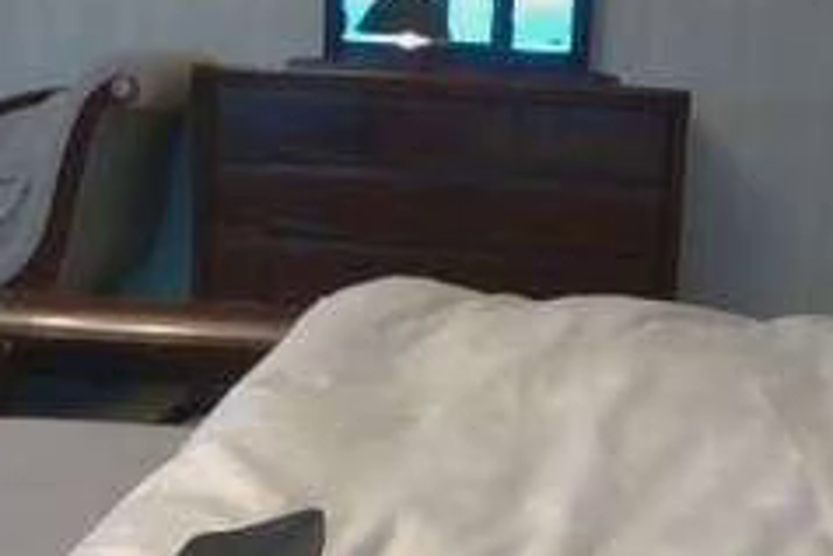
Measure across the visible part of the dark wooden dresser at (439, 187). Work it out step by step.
True span ≈ 113.2 cm
Edges: (194, 187), (680, 187)
Span in the image = 680 - 194 = 486 px
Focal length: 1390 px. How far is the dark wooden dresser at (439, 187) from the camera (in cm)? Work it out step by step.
Distance from the camera = focal length · true span / span in the image = 1390 · 113.2 / 486 = 323.8 cm
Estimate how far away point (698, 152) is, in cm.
373.3
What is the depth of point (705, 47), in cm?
370.3
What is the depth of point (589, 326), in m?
1.53
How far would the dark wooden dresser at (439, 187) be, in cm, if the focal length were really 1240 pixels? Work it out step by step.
Distance from the camera = focal length · true span / span in the image = 1240 · 113.2 / 486 = 288.8 cm
